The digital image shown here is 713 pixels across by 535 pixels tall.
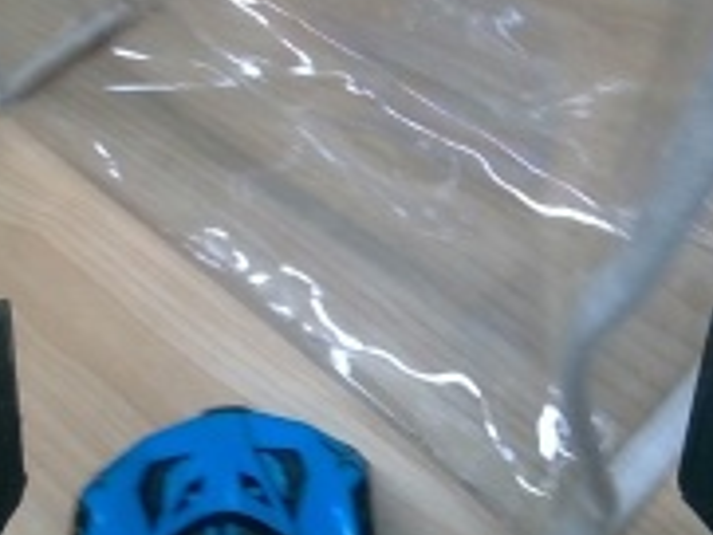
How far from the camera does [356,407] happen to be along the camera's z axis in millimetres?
224

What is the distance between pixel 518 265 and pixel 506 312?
0.02 metres

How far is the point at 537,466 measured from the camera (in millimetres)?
214

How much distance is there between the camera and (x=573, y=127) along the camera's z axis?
11.24 inches

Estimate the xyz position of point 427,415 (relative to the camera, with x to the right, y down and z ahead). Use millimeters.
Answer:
(18, 38, 223)

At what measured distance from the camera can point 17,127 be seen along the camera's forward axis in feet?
0.97

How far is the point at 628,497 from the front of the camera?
209 millimetres

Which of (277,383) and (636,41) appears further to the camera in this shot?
(636,41)

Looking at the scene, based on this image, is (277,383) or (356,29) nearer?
(277,383)

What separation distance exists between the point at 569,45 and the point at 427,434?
6.30 inches

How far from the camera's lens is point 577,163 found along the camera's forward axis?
276 mm

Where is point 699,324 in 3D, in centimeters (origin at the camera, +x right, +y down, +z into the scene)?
(9.1, 1.6, 23.9)

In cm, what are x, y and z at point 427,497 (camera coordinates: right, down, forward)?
(1.7, 5.6, 20.9)

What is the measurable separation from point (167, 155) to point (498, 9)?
5.23 inches

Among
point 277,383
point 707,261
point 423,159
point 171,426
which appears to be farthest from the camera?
point 423,159

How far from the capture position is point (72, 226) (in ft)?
0.87

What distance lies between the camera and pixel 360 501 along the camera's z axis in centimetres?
18.5

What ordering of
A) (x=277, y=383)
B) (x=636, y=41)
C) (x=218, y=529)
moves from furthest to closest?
(x=636, y=41) > (x=277, y=383) > (x=218, y=529)

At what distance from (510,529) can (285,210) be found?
11.7 centimetres

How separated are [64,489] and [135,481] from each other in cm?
3.4

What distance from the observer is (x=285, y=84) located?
0.994ft

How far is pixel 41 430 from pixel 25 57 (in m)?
0.16

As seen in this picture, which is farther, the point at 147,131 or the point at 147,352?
the point at 147,131
